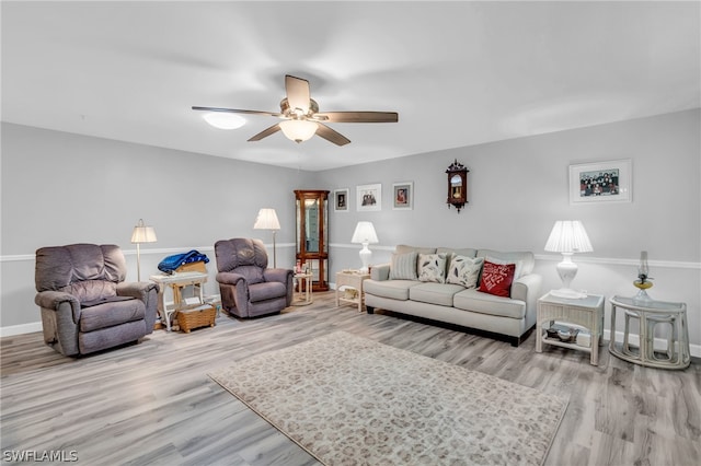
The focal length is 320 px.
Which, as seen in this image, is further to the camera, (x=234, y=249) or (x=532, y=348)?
(x=234, y=249)

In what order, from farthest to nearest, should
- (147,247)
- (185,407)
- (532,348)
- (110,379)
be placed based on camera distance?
(147,247)
(532,348)
(110,379)
(185,407)

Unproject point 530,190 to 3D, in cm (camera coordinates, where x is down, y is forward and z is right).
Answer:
(-54, 415, 230)

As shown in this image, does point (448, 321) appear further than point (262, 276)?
No

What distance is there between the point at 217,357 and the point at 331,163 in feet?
12.9

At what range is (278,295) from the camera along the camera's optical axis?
4625mm

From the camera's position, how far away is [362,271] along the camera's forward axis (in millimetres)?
5223

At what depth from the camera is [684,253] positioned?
3.24 metres

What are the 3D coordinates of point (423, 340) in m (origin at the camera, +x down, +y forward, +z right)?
(1.22, 3.67, 0.82)

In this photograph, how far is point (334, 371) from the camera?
2.86m

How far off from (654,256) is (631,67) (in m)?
2.11

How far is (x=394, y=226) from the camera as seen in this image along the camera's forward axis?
5598 mm

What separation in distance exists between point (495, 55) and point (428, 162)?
115 inches

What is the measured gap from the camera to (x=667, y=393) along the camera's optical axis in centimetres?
248

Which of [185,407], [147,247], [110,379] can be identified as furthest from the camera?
[147,247]

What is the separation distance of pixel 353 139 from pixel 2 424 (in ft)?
13.4

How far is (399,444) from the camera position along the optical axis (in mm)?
1921

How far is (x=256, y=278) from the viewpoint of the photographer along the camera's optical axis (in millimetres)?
4812

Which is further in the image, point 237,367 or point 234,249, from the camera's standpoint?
point 234,249

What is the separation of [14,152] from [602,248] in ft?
22.4

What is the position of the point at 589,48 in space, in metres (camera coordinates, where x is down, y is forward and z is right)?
(-1.21, 2.13, 1.57)

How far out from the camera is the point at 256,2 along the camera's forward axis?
5.58 feet

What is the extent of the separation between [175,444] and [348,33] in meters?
2.66
